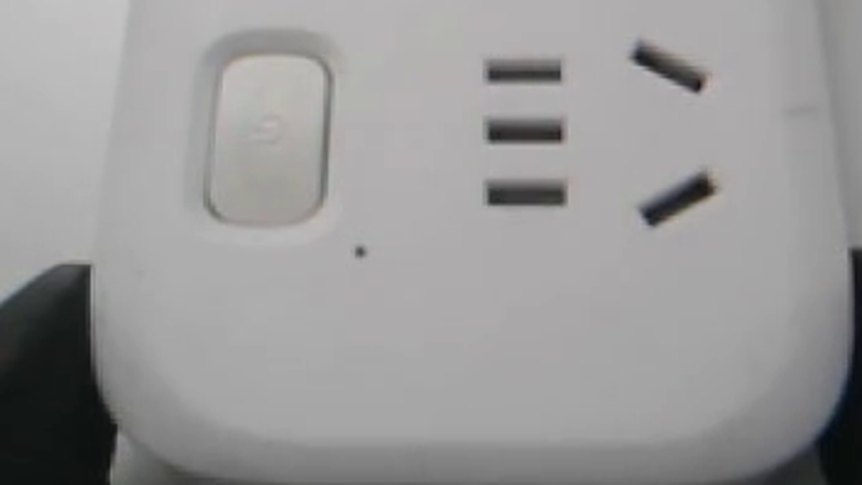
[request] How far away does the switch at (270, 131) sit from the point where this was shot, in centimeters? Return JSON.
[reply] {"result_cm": 10.9}
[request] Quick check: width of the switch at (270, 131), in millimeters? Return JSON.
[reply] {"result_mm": 10}
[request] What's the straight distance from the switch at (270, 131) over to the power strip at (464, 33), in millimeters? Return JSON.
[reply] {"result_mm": 20}
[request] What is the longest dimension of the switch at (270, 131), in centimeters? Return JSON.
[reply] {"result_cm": 1.6}
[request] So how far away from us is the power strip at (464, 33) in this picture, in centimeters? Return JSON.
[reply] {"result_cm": 11.2}
